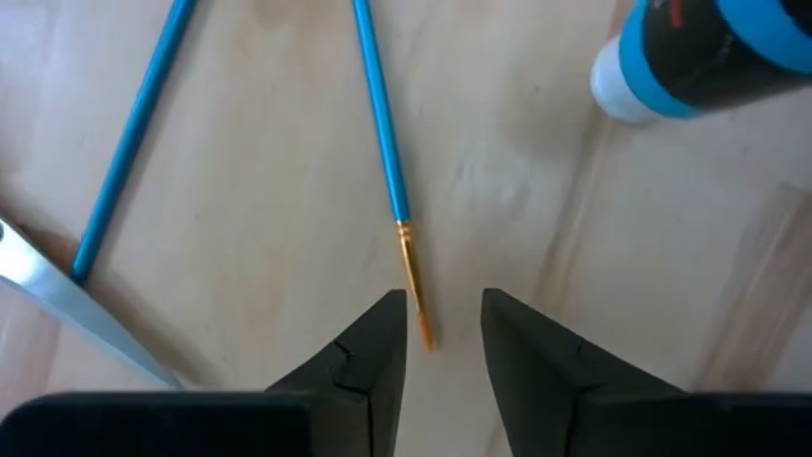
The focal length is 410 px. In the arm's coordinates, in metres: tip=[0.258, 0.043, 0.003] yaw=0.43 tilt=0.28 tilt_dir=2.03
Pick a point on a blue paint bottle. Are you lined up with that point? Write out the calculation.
Blue paint bottle: at (692, 57)
Where the gripper would land: (443, 291)
Gap right in the image ≈ 0.043 m
Gap up in the image ≈ 0.053 m
Image right, in the arm's axes = (cos(yaw), sin(yaw)) = (cos(0.43), sin(0.43)) = (0.909, 0.417)
Image up, in the arm's axes = (-sin(yaw), cos(yaw)) = (-0.417, 0.909)
Move = gap right × image right + gap up × image up = 0.043 × (0.909, 0.417) + 0.053 × (-0.417, 0.909) = (0.017, 0.066) m
New position = tip + move = (0.258, 0.043) + (0.017, 0.066) = (0.275, 0.109) m
Length of the move = √(0.017² + 0.066²) = 0.068 m
Lined up (within 0.02 m)? 0.068 ≥ 0.02, so no
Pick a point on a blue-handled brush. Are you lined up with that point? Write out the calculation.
Blue-handled brush: at (378, 121)
Where the gripper would land: (443, 291)
Gap right in the image ≈ -0.019 m
Gap up in the image ≈ 0.050 m
Image right, in the arm's axes = (cos(yaw), sin(yaw)) = (cos(0.43), sin(0.43)) = (0.909, 0.417)
Image up, in the arm's axes = (-sin(yaw), cos(yaw)) = (-0.417, 0.909)
Move = gap right × image right + gap up × image up = -0.019 × (0.909, 0.417) + 0.050 × (-0.417, 0.909) = (-0.038, 0.038) m
New position = tip + move = (0.258, 0.043) + (-0.038, 0.038) = (0.220, 0.081) m
Length of the move = √((-0.038)² + 0.038²) = 0.054 m
Lined up (within 0.02 m)? 0.054 ≥ 0.02, so no
